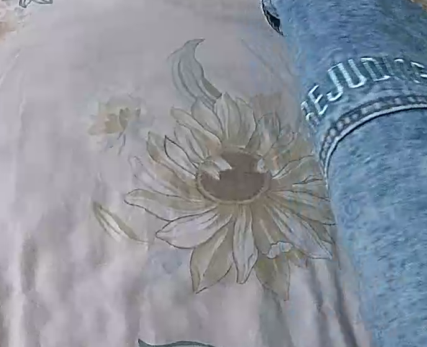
How far away from the viewer does the surface at x=239, y=277 sit (centimeters)?
Answer:
Roughly 21.2 cm
The surface at x=294, y=147 is how far from the camera (centimeters)?
Answer:
Roughly 26.7 cm
What's the length of the vector from the floral bedsheet seen at x=44, y=144 to the surface at x=208, y=199 (centimeters)?
Answer:
Roughly 12.3 cm
How far from the camera would you say the surface at x=121, y=135 is (centimeters)?
Answer:
Roughly 25.9 cm
which one closer to camera, the floral bedsheet seen at x=44, y=144 or the surface at x=224, y=46?
Answer:
The floral bedsheet seen at x=44, y=144
What's the z-distance of the surface at x=208, y=199 from the camera (centimeters)?
Answer:
Roughly 23.8 cm
Taking depth into account, what's the distance between the surface at x=121, y=135 and the surface at x=267, y=184 (centimeters)?
Answer:
Roughly 10.5 cm
